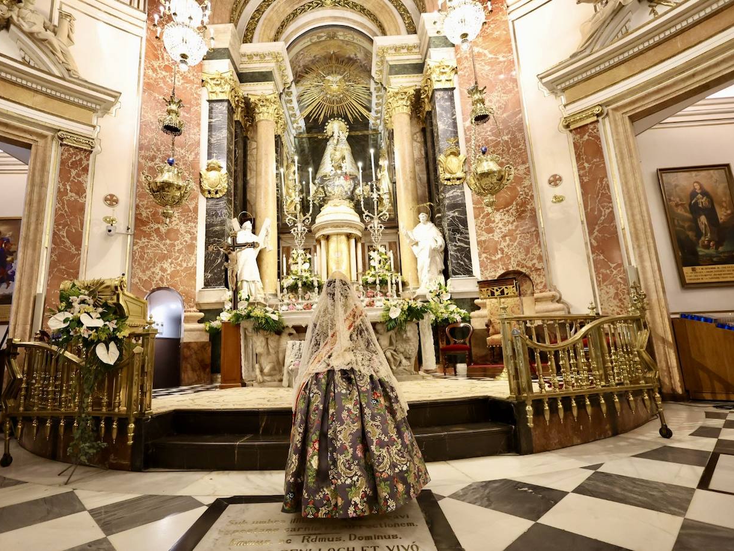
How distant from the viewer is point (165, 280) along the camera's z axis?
26.8 feet

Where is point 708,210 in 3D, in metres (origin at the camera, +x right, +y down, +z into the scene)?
(6.72, -1.28, 8.46)

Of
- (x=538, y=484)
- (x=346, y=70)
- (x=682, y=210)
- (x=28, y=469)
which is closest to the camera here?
(x=538, y=484)

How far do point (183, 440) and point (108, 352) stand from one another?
97 cm

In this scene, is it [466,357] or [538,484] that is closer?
[538,484]

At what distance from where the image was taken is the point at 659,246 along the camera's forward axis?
844cm

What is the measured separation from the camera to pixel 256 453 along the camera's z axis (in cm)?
329

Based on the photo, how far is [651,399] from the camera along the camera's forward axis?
503cm

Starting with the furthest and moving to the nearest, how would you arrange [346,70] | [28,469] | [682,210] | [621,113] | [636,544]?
[346,70] → [682,210] → [621,113] → [28,469] → [636,544]

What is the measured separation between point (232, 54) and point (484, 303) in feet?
27.9

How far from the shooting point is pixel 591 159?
24.2 feet

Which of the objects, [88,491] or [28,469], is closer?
[88,491]

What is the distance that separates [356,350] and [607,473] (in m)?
1.99

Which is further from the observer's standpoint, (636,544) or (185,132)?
(185,132)

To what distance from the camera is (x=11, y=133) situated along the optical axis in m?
6.61

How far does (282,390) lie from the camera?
18.1 feet

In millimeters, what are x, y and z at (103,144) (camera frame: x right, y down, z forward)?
(-5115, -2531, 7762)

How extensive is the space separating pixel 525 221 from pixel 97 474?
769cm

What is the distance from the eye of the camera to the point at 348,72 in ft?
48.2

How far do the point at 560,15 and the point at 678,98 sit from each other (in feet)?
9.83

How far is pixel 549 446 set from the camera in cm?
364

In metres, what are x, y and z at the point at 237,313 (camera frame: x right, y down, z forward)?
(-1.96, 0.57, 6.13)

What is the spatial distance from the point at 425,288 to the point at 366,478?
6.29 meters
